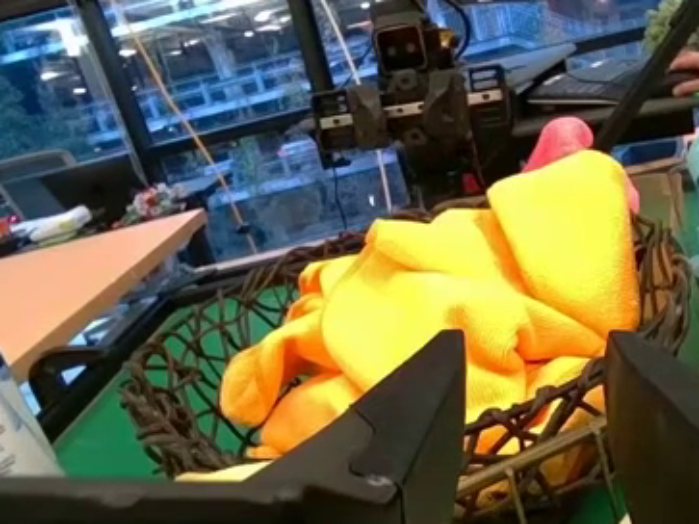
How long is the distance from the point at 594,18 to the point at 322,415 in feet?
11.61

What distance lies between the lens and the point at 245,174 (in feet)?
12.00

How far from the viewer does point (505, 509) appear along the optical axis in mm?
255

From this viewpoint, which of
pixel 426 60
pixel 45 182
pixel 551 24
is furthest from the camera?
pixel 551 24

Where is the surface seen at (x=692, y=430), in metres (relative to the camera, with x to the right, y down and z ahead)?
(0.038, 0.019, 0.064)

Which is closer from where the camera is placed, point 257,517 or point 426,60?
point 257,517

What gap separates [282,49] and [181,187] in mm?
1389

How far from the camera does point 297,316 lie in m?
0.40

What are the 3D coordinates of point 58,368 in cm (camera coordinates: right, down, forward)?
(-28.8, 10.8, 68.8)

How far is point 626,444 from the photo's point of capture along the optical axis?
8.5cm

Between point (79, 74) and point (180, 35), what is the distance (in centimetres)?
56.0

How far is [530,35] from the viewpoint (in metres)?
3.30

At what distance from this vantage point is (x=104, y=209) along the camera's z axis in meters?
2.36

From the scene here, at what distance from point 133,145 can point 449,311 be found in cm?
356.2

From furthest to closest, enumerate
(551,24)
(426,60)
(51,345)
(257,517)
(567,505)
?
(551,24), (51,345), (426,60), (567,505), (257,517)

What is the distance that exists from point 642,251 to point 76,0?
3634 mm

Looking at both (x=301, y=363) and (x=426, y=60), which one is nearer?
(x=301, y=363)

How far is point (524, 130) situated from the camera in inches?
40.98

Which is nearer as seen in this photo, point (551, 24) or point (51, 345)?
point (51, 345)

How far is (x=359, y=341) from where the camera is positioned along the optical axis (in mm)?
327

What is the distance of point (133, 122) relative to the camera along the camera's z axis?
3.57 metres

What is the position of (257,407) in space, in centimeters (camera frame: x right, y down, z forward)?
(-5.3, 8.6, 38.6)

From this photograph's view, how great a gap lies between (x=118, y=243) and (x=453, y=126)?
868mm
